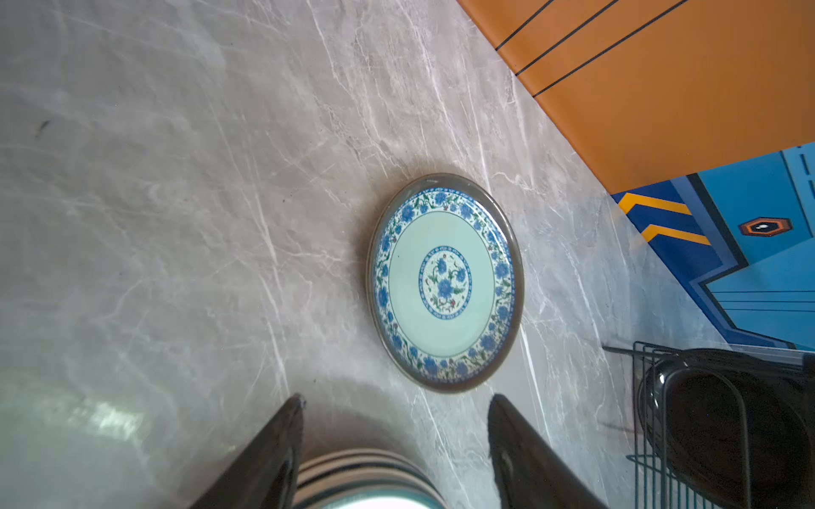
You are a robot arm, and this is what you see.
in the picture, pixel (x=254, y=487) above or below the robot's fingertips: Below
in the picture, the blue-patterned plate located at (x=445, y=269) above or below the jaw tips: Above
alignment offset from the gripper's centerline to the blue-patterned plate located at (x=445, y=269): Right: 4 centimetres; down: 3 centimetres
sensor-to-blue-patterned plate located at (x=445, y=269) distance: 23 centimetres
